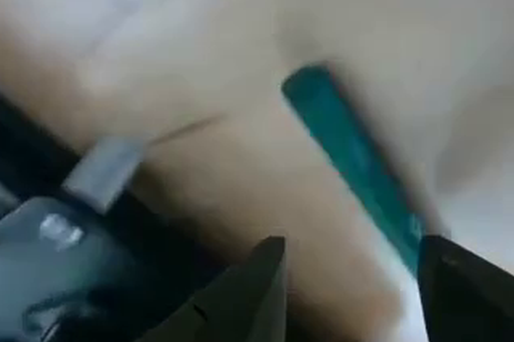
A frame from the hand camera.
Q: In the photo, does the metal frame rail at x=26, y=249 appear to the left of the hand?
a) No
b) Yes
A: b)
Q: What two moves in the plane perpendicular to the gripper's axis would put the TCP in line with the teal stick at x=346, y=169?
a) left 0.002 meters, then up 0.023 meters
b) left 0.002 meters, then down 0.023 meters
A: a)
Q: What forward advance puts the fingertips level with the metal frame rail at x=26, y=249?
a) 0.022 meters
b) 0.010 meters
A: a)
